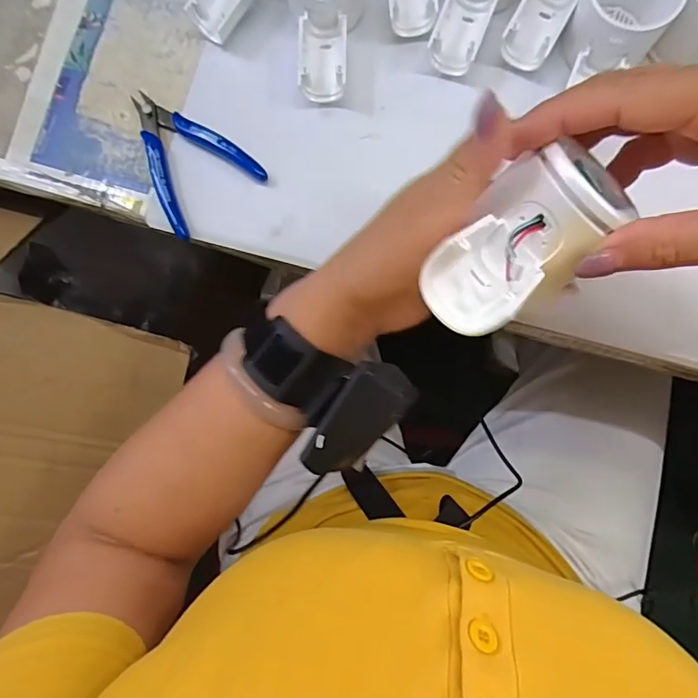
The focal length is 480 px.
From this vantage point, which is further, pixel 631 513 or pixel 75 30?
pixel 631 513

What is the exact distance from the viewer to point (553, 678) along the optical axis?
0.621ft

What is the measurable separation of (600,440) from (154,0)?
1.865ft

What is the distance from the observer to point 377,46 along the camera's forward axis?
367 millimetres

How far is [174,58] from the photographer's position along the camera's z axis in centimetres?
38.3

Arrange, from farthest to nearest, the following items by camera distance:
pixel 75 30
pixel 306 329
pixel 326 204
pixel 75 30 → pixel 326 204 → pixel 306 329

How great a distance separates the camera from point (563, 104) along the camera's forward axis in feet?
0.605

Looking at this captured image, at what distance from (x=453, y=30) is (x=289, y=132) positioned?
140 millimetres

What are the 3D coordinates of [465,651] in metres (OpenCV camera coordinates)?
(0.046, 0.120, 0.191)

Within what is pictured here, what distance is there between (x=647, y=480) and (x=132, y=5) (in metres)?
0.638

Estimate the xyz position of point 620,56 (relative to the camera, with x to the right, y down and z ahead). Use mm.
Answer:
(182, -196, 324)

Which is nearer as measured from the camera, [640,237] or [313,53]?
[640,237]

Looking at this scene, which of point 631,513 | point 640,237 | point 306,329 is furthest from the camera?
point 631,513

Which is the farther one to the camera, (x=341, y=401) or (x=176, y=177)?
(x=176, y=177)

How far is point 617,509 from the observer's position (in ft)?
1.581

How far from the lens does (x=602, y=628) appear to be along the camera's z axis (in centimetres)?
20.9

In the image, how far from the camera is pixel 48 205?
1.358 ft

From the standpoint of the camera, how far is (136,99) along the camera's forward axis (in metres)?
0.378

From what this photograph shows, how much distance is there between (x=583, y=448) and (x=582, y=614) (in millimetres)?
314

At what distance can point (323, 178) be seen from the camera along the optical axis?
1.193 ft

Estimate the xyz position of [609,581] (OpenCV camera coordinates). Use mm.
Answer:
(231, 206, 428)

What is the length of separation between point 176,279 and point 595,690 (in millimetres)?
759

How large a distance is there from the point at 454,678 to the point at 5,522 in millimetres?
351
